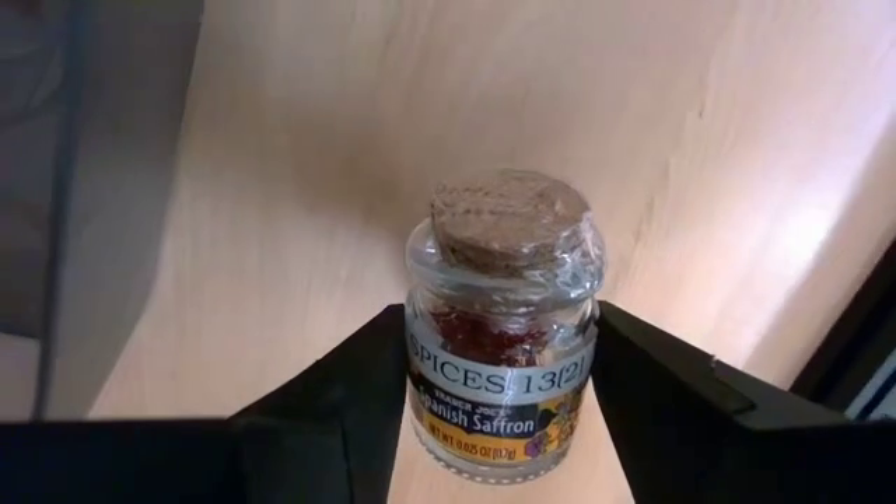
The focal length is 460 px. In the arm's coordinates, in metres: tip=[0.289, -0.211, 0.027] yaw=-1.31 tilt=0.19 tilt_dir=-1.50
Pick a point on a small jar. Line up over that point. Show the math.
Small jar: at (506, 247)
Spot straight below the gripper: (489, 329)
Gap right in the picture ~ -0.004 m
Gap up in the picture ~ 0.029 m
Picture right, in the arm's axes = (cos(yaw), sin(yaw)) = (cos(-1.31), sin(-1.31)) = (0.258, -0.966)
Picture up, in the arm's axes = (-sin(yaw), cos(yaw)) = (0.966, 0.258)
Move = gap right * picture right + gap up * picture up = -0.004 * (0.258, -0.966) + 0.029 * (0.966, 0.258) = (0.027, 0.011) m
New position = tip + move = (0.289, -0.211) + (0.027, 0.011) = (0.316, -0.200) m
Distance to move = sqrt(0.027**2 + 0.011**2) = 0.029 m
Already lined up (within 0.02 m)? 0.029 >= 0.02, so no
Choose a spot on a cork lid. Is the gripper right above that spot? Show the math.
Cork lid: at (511, 217)
Spot straight below the gripper: (489, 329)
Gap right in the picture ~ -0.001 m
Gap up in the picture ~ 0.032 m
Picture right, in the arm's axes = (cos(yaw), sin(yaw)) = (cos(-1.31), sin(-1.31)) = (0.258, -0.966)
Picture up, in the arm's axes = (-sin(yaw), cos(yaw)) = (0.966, 0.258)
Move = gap right * picture right + gap up * picture up = -0.001 * (0.258, -0.966) + 0.032 * (0.966, 0.258) = (0.031, 0.009) m
New position = tip + move = (0.289, -0.211) + (0.031, 0.009) = (0.320, -0.202) m
Distance to move = sqrt(0.031**2 + 0.009**2) = 0.032 m
Lined up (within 0.02 m)? 0.032 >= 0.02, so no
